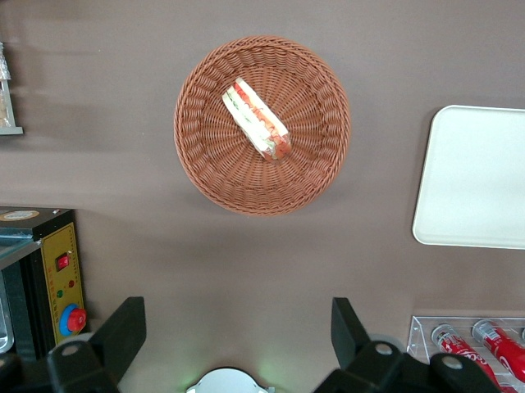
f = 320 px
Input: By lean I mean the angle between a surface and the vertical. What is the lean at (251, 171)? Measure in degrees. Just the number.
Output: 89
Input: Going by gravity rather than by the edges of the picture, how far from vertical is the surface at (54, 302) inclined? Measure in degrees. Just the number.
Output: 2
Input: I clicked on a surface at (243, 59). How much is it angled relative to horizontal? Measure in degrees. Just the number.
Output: 60
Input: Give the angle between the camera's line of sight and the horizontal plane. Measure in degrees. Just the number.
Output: 76
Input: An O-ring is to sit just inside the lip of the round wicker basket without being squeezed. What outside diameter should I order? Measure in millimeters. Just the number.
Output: 275
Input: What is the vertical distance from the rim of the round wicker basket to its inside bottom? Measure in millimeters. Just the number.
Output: 46
